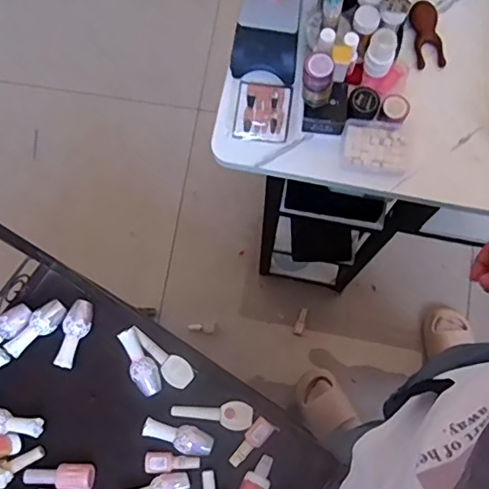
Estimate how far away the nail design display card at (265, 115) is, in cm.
68.9
